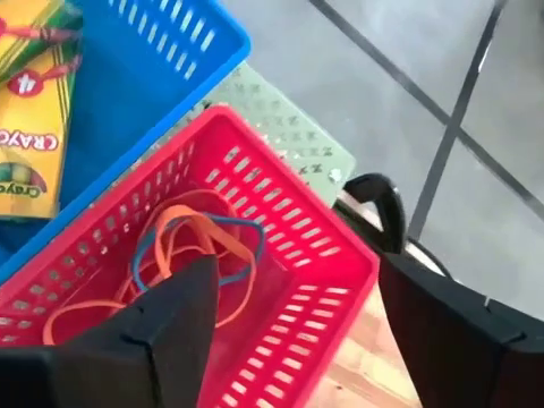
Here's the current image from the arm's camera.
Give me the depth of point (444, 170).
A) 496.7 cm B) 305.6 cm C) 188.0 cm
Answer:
C
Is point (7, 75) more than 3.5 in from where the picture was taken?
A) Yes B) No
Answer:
A
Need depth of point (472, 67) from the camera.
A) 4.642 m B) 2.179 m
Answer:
B
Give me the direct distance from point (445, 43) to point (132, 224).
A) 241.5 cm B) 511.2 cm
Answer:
A
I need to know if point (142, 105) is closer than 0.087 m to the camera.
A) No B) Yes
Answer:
A
